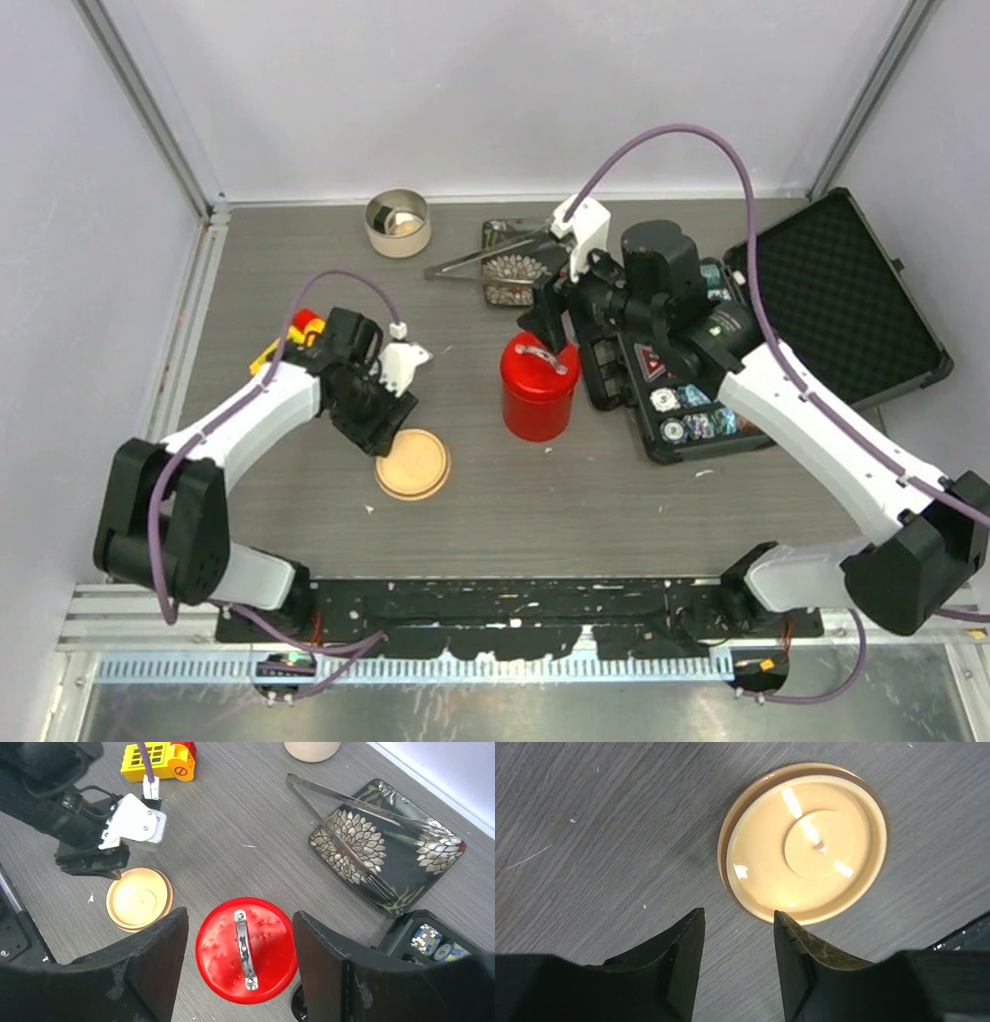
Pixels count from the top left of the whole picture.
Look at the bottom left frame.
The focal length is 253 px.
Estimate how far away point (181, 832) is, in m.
0.471
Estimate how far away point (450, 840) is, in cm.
41.6
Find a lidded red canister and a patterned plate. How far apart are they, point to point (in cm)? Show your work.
Lidded red canister: at (247, 949), depth ≈ 23.0 cm
Patterned plate: at (408, 882), depth ≈ 40.8 cm
Gap in the image plane ≈ 27.2 cm
Depth gap = 40.8 - 23.0 = 17.8 cm
Straight-line distance = √(gap in the image plane² + depth gap²) = √(27.2² + 17.8²) = 32.5 cm
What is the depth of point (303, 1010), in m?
0.353
